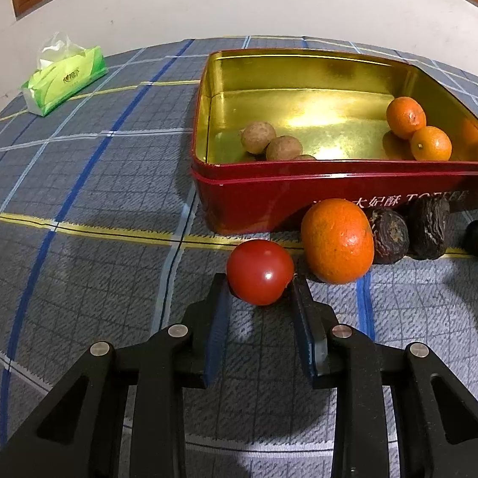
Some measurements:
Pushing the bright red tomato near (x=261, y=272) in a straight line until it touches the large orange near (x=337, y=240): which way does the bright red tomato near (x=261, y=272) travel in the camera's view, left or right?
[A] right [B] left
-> [A] right
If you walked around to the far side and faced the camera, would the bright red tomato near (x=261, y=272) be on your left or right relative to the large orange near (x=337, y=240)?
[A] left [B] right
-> [B] right
